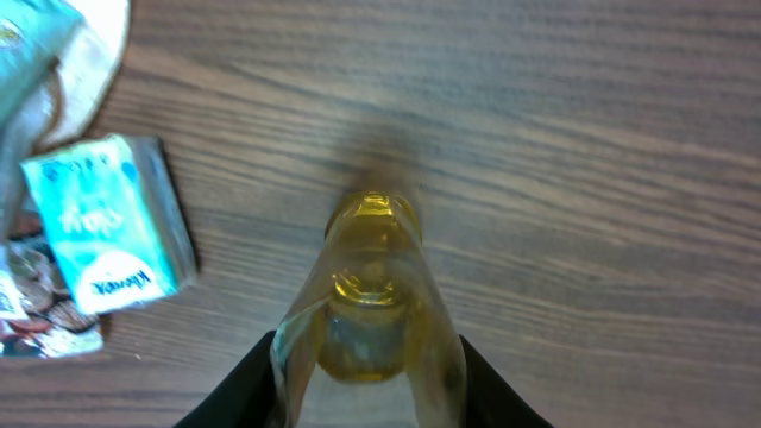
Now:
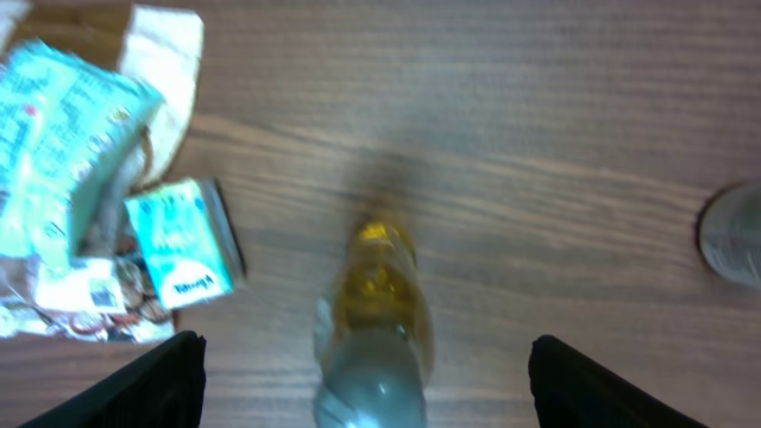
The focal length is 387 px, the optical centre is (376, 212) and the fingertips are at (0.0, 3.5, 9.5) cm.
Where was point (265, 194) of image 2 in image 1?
[228, 161]
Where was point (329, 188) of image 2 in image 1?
[316, 155]
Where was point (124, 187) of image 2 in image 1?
[22, 144]
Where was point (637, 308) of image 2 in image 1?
[719, 328]
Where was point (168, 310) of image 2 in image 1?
[91, 315]
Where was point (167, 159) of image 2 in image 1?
[89, 109]
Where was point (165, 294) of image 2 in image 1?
[82, 295]
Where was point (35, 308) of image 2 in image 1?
out of view
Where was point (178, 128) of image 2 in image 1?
[106, 65]
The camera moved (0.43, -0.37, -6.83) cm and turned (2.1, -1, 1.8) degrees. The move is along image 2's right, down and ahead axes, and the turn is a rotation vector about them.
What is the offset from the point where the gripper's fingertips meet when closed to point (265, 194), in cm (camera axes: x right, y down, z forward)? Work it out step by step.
Match in image 1: (228, 161)
Lens distortion: small
Without the rotation = (228, 161) rotated by (-2.1, 1, -1.8) degrees = (235, 180)
Disparity in x = 235 - 265 = -30 px
Pixels from centre = 235 - 376 = -141 px
Depth = (focal length · move right - pixels from centre · move ahead) / disparity = (387 · 0.43 - (-141) · (-6.83)) / (-30) = (166.41 - 963.03) / (-30) = -796.62 / (-30) = 26.6 cm
Right of the camera = (x - centre x) · depth / focal length = (265 - 376) · 26.6 / 387 = -7.6 cm
Down from the camera = (y - centre y) · depth / focal length = (194 - 212) · 26.6 / 387 = -1.2 cm
From the fingertips = (right, down, depth) - fingertips = (-7.6, -1.2, 26.6) - (0.0, 3.5, 9.5) = (-7.6, -4.7, 17.1) cm
Between the fingers? no
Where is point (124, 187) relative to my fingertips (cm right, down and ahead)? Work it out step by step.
Match in image 1: (22, 144)
Lens distortion: small
Without the rotation = (22, 144) rotated by (-2.1, 1, -1.8) degrees = (34, 170)
Disparity in x = 34 - 124 = -90 px
Pixels from centre = 34 - 376 = -342 px
Depth = (focal length · move right - pixels from centre · move ahead) / disparity = (387 · 0.43 - (-342) · (-6.83)) / (-90) = (166.41 - 2335.86) / (-90) = -2169.45 / (-90) = 24.1 cm
Right of the camera ≈ -15.9 cm
Down from the camera ≈ -1.6 cm
From the fingertips = (right, down, depth) - fingertips = (-15.9, -1.6, 24.1) - (0.0, 3.5, 9.5) = (-15.9, -5.1, 14.6) cm
Between the fingers? no
